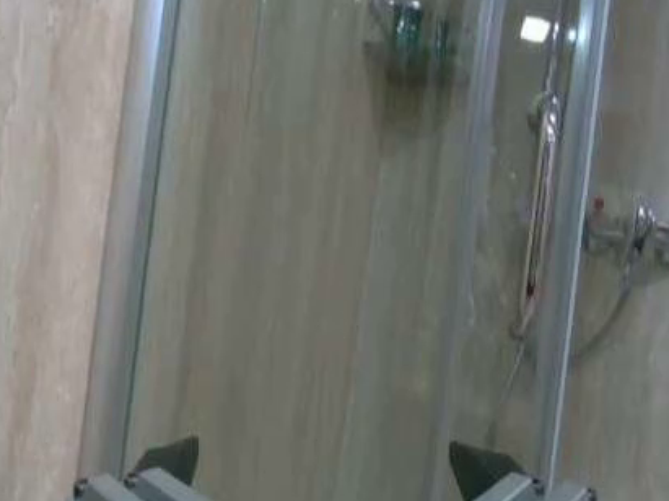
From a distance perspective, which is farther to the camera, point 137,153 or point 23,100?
point 137,153

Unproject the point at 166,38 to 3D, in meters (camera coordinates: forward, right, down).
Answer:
(0.591, -0.190, -0.179)

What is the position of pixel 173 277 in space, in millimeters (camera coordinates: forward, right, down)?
(583, -182, 23)

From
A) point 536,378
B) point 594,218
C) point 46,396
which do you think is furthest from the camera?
point 594,218

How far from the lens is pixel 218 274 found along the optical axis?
1.813 ft

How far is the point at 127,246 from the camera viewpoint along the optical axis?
1.891 feet

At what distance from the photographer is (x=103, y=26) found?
0.553 m

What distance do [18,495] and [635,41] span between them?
1277 millimetres

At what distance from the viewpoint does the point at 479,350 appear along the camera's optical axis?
0.457 metres

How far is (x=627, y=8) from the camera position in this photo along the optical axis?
1.182 m

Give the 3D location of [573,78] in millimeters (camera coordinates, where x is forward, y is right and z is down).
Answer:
(464, 201, -108)

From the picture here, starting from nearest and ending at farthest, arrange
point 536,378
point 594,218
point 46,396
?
point 536,378 → point 46,396 → point 594,218

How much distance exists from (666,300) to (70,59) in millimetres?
1110

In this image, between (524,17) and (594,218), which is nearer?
(524,17)

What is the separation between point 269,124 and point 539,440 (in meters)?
0.320

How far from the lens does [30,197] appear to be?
0.495 m

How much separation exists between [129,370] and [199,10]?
1.040 ft

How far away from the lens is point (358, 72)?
50.6 centimetres

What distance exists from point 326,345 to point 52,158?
1.008 ft

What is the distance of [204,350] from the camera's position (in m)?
0.559

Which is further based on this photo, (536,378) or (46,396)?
(46,396)

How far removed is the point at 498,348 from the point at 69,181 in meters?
0.438

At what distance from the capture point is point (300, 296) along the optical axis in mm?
495
